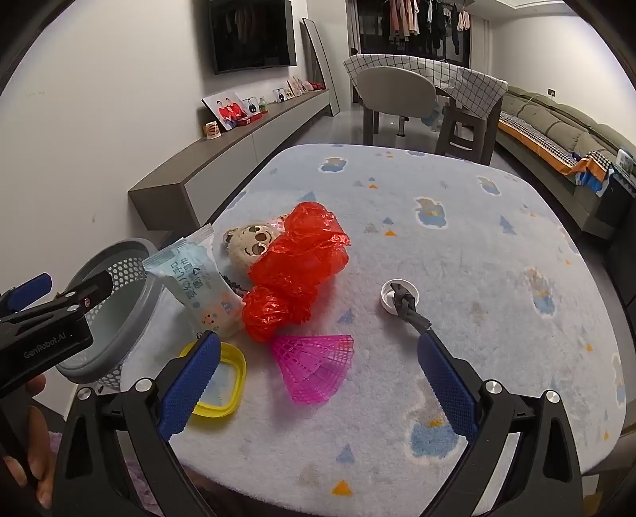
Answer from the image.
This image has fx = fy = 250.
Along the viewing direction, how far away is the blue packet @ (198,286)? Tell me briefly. I'd estimate 0.189 metres.
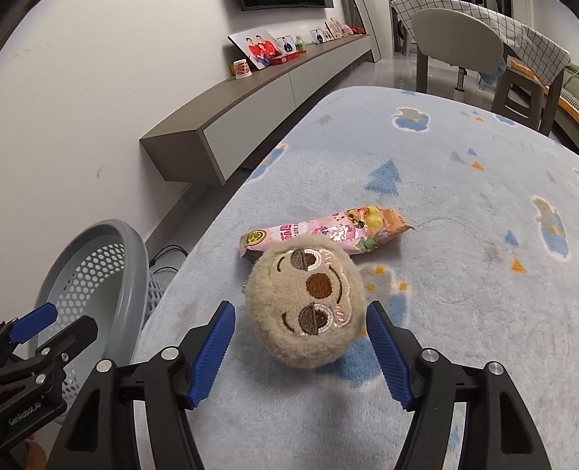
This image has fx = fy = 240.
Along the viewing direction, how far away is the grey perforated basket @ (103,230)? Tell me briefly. I'd estimate 0.254 metres.
